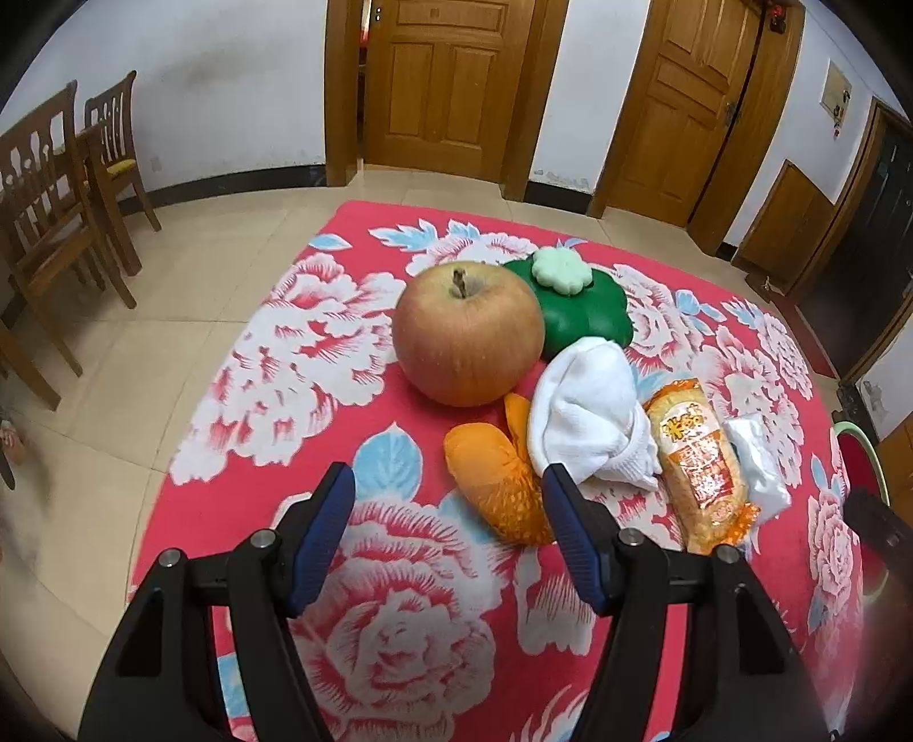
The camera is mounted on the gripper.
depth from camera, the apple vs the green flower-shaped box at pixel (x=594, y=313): closer
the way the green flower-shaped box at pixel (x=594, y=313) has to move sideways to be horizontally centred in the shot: left.
